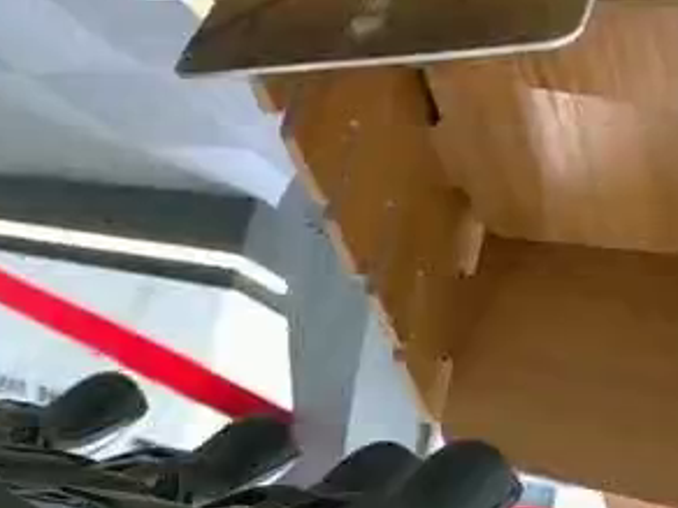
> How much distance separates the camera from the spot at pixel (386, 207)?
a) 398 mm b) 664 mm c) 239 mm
c
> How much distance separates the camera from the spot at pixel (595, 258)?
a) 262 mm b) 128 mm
a
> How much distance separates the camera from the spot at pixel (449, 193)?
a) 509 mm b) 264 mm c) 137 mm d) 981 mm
b
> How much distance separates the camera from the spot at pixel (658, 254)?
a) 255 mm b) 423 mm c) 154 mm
a
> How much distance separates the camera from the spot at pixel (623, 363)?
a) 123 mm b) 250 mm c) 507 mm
b
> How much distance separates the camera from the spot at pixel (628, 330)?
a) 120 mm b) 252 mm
b
